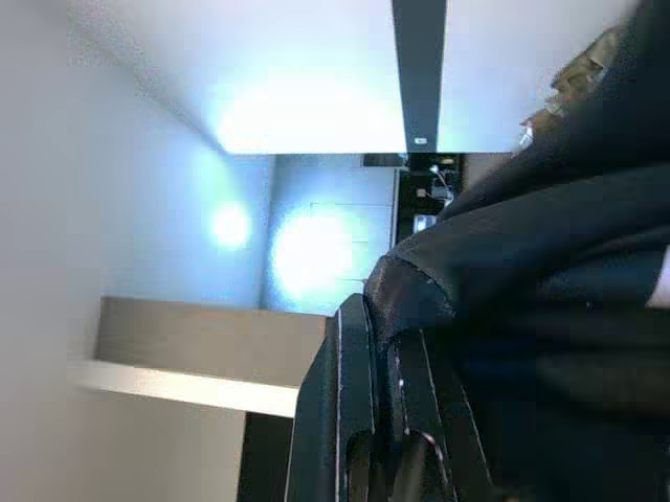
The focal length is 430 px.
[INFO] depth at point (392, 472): 62 millimeters
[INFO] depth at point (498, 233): 86 millimeters
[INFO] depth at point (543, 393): 90 millimeters
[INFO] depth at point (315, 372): 75 millimeters
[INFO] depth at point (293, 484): 64 millimeters
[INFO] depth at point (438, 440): 62 millimeters
